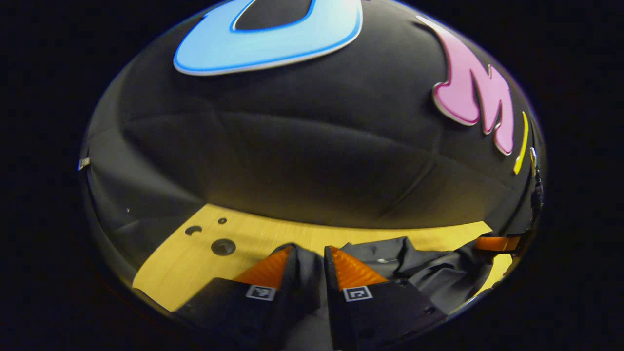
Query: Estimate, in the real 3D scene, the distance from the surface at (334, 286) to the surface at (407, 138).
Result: Around 21 cm.
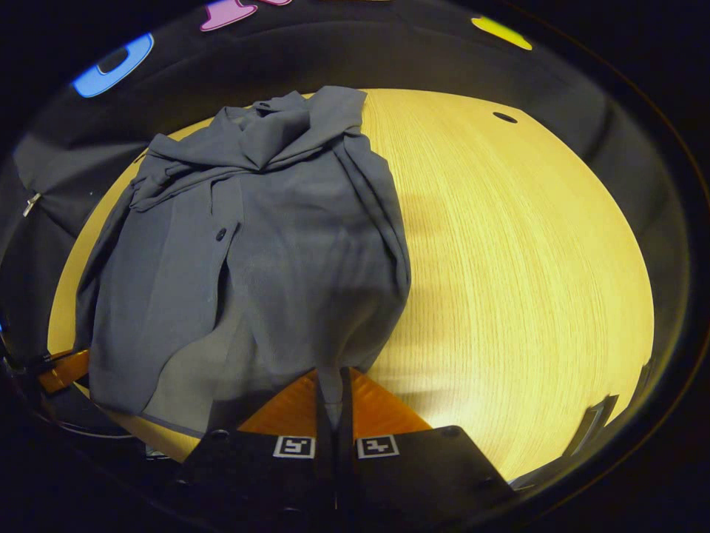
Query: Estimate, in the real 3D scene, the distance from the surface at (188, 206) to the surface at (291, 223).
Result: Around 15 cm.
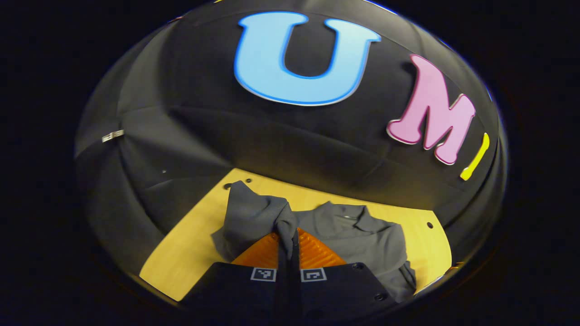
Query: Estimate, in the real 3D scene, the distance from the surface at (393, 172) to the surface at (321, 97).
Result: Around 34 cm.
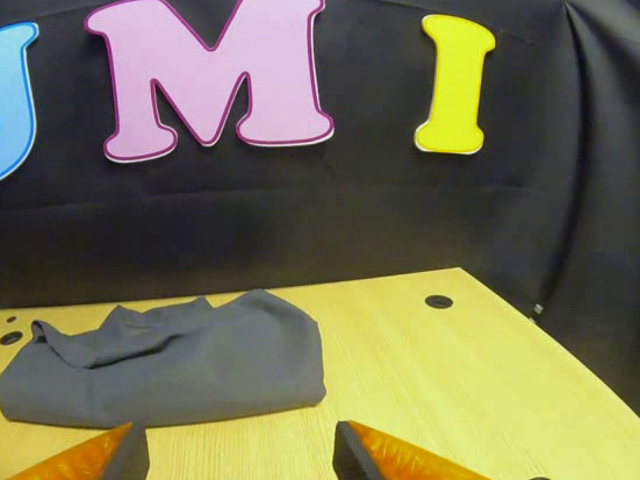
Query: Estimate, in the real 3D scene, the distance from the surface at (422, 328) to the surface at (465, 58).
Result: Around 56 cm.
